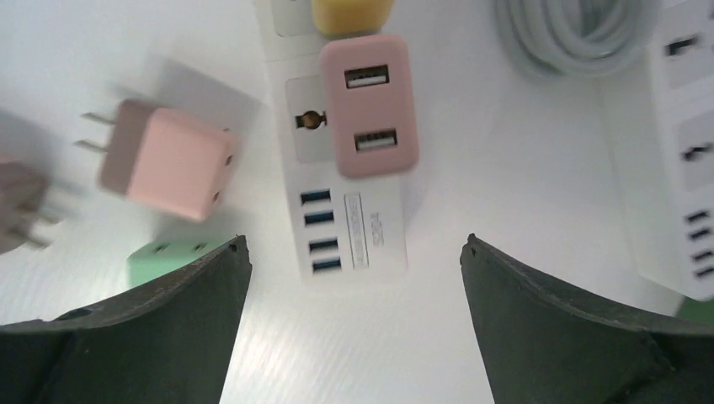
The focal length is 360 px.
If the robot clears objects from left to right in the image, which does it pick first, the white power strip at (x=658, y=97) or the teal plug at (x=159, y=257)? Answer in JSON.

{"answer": "the teal plug"}

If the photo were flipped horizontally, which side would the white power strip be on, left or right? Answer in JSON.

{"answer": "left"}

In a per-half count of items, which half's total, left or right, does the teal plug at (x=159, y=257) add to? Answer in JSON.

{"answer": "left"}

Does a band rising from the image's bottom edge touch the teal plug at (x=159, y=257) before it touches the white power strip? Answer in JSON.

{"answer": "yes"}

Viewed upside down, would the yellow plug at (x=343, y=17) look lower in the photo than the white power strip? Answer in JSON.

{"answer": "yes"}

